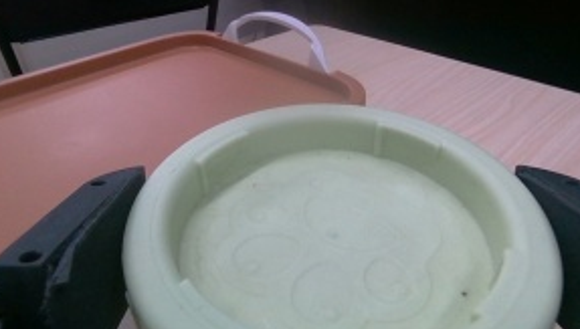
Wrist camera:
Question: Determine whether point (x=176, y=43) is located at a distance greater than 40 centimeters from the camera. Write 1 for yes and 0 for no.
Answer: 0

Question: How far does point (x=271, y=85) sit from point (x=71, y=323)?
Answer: 20.0 centimeters

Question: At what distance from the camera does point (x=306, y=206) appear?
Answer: 9.2 centimeters

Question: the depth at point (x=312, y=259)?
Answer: 8.3 centimeters

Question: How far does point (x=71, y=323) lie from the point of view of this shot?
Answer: 6.7 centimeters

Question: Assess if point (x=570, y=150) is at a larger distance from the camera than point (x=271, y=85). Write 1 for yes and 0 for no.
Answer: 1

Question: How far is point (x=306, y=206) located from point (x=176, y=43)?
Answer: 25.6 centimeters

